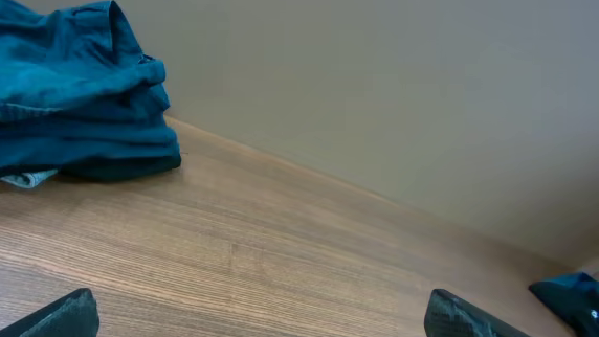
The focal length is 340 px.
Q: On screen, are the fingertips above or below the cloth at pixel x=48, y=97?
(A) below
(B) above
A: A
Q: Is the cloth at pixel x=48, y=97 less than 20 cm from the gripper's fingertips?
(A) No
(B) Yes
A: A
